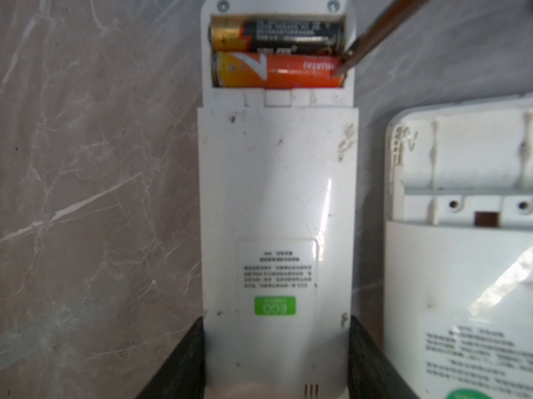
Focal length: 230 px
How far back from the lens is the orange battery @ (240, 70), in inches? It's roughly 3.0 inches from the lens.
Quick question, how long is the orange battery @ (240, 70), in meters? around 0.041 meters
